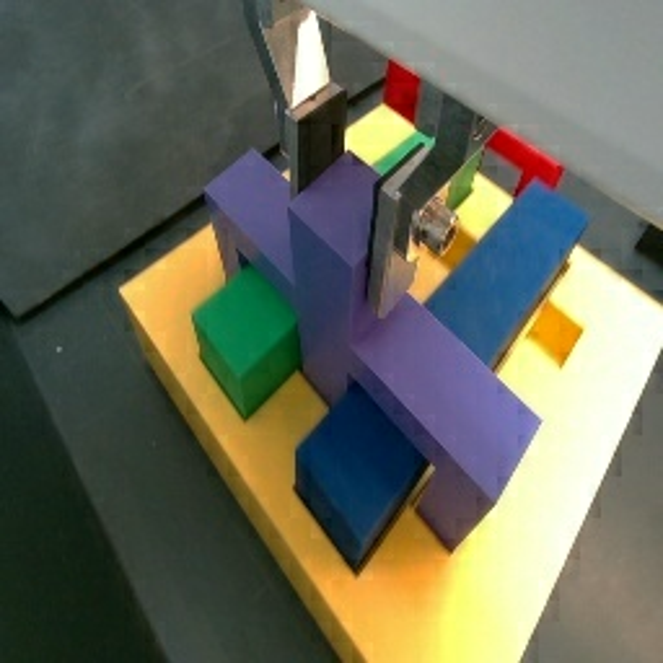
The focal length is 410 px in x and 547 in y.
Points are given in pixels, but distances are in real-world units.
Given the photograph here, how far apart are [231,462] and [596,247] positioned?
333 millimetres

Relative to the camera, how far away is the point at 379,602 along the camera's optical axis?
6.29 inches

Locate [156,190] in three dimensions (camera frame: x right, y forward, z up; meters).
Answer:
(-0.132, 0.319, 0.085)

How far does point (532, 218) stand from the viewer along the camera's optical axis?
9.06 inches

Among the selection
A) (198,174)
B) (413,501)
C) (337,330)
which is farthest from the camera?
(198,174)

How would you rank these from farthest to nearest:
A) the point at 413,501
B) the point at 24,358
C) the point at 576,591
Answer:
the point at 24,358, the point at 576,591, the point at 413,501

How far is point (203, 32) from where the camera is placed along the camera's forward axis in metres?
0.33

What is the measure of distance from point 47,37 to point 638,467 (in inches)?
17.40

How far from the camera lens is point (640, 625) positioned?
208mm

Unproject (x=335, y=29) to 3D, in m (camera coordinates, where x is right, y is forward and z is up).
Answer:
(0.012, 0.405, 0.230)

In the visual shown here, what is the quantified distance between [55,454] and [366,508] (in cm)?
18.2

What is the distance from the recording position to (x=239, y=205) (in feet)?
0.60

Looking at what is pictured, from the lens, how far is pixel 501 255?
0.21 m

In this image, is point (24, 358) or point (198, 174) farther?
point (198, 174)

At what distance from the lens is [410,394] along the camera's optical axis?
0.465 ft

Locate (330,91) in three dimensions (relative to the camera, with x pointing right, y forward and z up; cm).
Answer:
(0.2, 13.2, 5.9)

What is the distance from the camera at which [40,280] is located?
0.28m

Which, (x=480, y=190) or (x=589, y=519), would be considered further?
(x=480, y=190)

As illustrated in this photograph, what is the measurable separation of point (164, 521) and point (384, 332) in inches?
5.97

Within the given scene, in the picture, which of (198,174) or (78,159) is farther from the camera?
(198,174)

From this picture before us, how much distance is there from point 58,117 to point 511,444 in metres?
0.32

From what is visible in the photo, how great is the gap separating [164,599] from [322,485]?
112mm

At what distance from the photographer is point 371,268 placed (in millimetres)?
126
